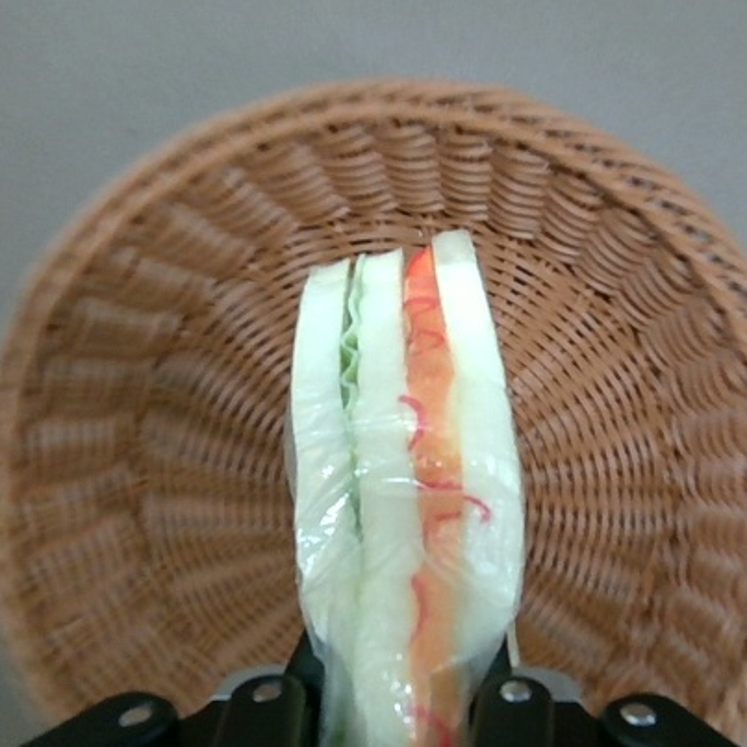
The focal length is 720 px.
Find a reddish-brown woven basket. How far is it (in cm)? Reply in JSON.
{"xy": [108, 490], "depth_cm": 28.0}
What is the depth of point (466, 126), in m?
0.23
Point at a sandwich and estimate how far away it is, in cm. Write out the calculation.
Location: (408, 508)
Endpoints: (294, 543), (524, 530)
Size in pixels = √((524 - 294)² + (543 - 530)²) = 230 px
Actual size ≈ 4.5 cm
Depth = focal length · actual size / size in pixels = 720 · 4.5 / 230 = 14.1 cm
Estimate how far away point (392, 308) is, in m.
0.16
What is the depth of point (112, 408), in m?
0.27
